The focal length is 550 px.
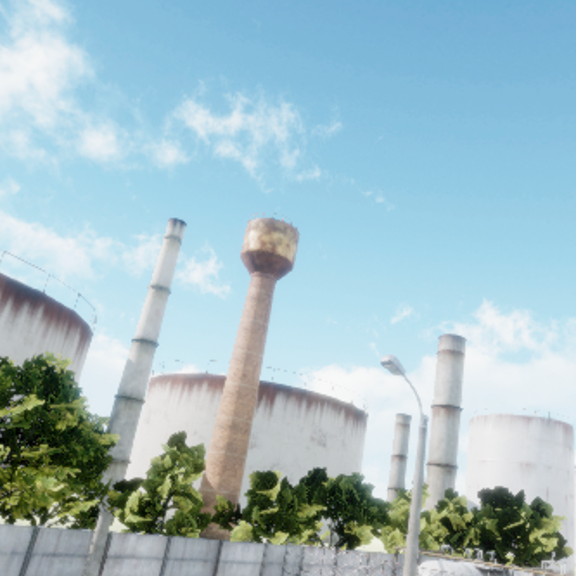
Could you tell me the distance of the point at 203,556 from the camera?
83.8 ft

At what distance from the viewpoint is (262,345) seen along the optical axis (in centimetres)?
7340

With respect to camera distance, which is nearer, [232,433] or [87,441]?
[87,441]

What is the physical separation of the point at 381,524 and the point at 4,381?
26.8 m

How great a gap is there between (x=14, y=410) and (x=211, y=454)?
49.9 m

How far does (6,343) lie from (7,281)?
28.3 feet

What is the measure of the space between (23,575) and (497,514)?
3138 cm

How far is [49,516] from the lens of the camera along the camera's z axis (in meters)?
28.5

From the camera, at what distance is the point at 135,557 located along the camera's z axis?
2337cm

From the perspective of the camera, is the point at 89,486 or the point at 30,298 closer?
the point at 89,486

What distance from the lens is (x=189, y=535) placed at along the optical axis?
93.6ft

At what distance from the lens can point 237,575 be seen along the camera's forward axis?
26584 millimetres

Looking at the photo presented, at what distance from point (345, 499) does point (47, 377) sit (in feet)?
70.5

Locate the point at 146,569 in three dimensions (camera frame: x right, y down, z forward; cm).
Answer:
(-585, 1214, 2358)

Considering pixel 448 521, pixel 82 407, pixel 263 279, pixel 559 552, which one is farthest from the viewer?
pixel 263 279

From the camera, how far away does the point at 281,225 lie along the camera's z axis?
77.3 m

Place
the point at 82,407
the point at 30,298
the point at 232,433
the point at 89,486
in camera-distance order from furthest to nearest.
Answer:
the point at 30,298 → the point at 232,433 → the point at 89,486 → the point at 82,407

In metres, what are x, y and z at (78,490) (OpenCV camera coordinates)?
(-10.51, 10.64, 29.34)

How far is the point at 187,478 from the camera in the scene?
29782 mm

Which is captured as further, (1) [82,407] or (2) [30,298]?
(2) [30,298]

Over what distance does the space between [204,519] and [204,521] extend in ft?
0.33

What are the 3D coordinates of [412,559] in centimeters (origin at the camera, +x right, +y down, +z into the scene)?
(377, 816, 1553)

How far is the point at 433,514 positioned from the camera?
1774 inches
